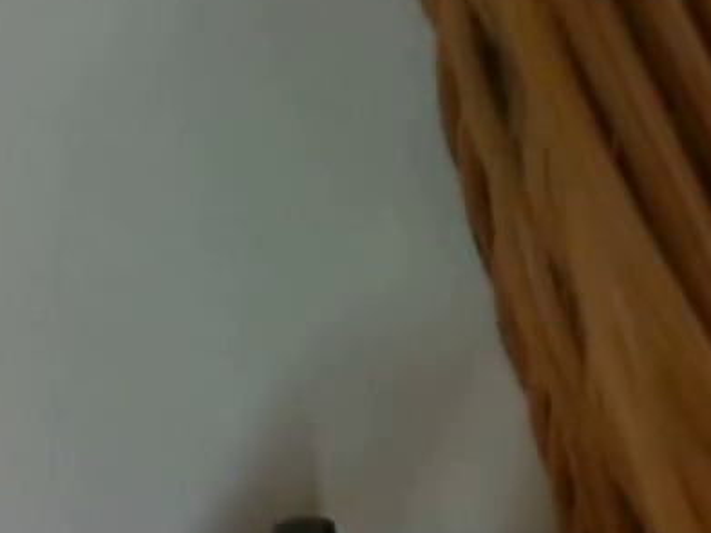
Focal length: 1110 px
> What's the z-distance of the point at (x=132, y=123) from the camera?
I'd say 0.12 m.
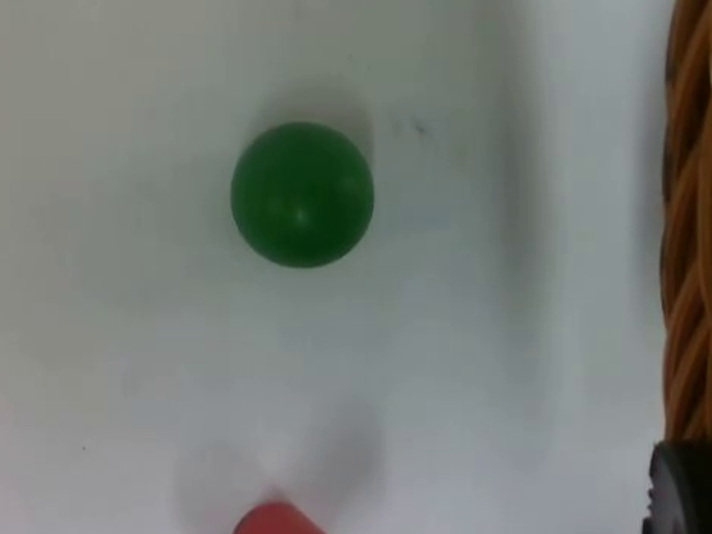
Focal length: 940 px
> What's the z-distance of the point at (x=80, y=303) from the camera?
I'd say 0.29 m.
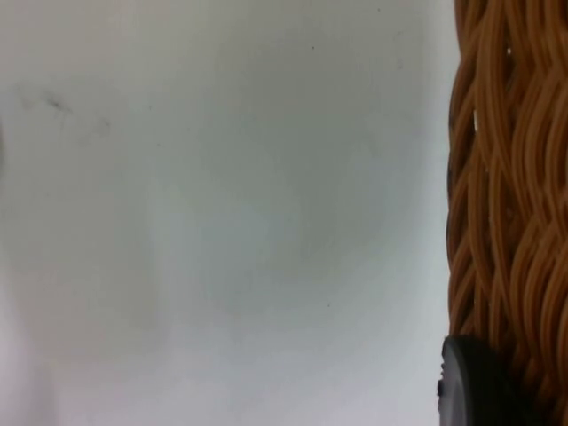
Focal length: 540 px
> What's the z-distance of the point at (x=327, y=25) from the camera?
I'd say 0.25 m.
